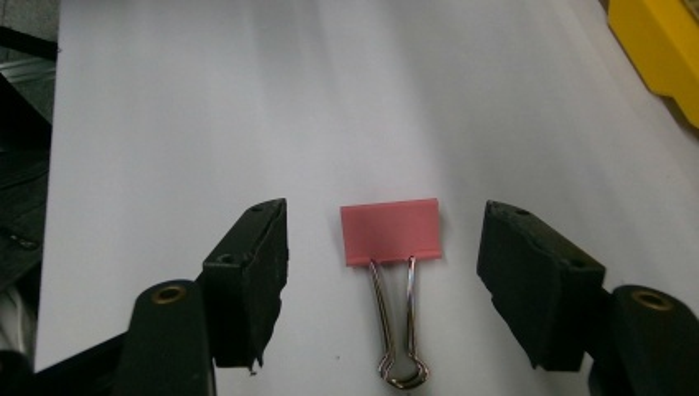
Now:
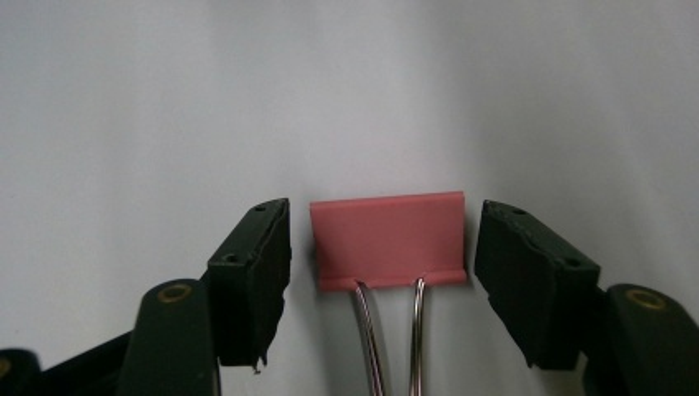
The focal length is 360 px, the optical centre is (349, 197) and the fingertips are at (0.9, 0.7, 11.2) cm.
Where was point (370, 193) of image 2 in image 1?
[376, 201]
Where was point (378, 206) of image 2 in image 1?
[383, 207]
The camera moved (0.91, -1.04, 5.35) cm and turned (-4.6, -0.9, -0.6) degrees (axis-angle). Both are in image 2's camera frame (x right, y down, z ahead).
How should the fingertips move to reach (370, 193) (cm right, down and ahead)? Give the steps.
Match in image 1: (376, 201)
Lens distortion: small
With the camera's turn undone = (376, 201) rotated by (4.6, 0.9, 0.6) degrees = (382, 172)
Shift in y = 172 - 193 = -21 px
Pixels from centre = 172 - 197 = -25 px
Depth = (focal length * move down - pixels from centre * move ahead) / shift = (360 * (-1.04) - (-25) * 5.35) / (-21) = (-374.4 - (-133.75)) / (-21) = -240.65 / (-21) = 11.5 cm
Right of the camera = (x - centre x) * depth / focal length = (370 - 349) * 11.5 / 360 = 0.7 cm
Down from the camera = (y - centre y) * depth / focal length = (193 - 197) * 11.5 / 360 = -0.1 cm
Offset = (right, down, depth) - fingertips = (0.7, -0.1, 11.5) - (0.9, 0.7, 11.2) = (-0.2, -0.8, 0.3) cm
Would the fingertips close on that exact spot? yes
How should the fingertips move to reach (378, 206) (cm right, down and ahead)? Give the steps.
Match in image 1: (383, 207)
Lens distortion: small
With the camera's turn undone = (383, 207) rotated by (4.6, 0.9, 0.6) degrees = (389, 178)
Shift in y = 178 - 206 = -28 px
Pixels from centre = 178 - 197 = -19 px
Depth = (focal length * move down - pixels from centre * move ahead) / shift = (360 * (-1.04) - (-19) * 5.35) / (-28) = (-374.4 - (-101.65)) / (-28) = -272.75 / (-28) = 9.7 cm
Right of the camera = (x - centre x) * depth / focal length = (378 - 349) * 9.7 / 360 = 0.8 cm
Down from the camera = (y - centre y) * depth / focal length = (206 - 197) * 9.7 / 360 = 0.2 cm
Offset = (right, down, depth) - fingertips = (0.8, 0.2, 9.7) - (0.9, 0.7, 11.2) = (-0.1, -0.5, -1.5) cm
Would the fingertips close on that exact spot? yes
